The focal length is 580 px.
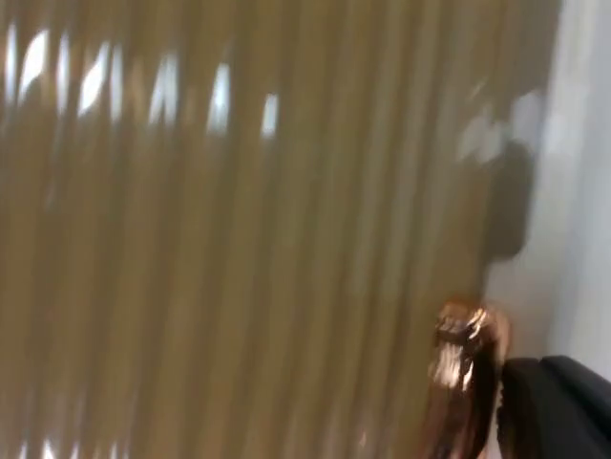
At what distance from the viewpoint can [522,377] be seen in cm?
10.7
